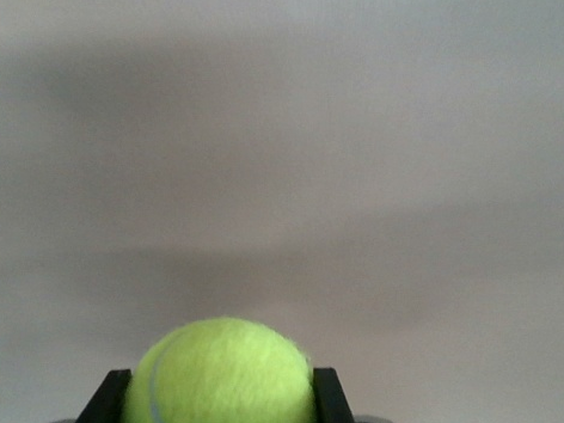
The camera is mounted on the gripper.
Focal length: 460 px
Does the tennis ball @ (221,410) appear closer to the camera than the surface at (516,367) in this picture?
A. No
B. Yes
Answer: B.
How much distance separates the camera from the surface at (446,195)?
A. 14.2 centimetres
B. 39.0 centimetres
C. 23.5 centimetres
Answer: C.
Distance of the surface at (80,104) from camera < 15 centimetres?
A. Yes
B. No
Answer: B.
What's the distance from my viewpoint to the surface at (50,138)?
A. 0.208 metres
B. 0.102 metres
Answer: A.
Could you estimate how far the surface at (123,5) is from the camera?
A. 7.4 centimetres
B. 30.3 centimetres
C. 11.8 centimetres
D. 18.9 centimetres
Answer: D.
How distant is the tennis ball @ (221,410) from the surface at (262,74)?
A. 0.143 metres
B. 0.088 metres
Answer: A.
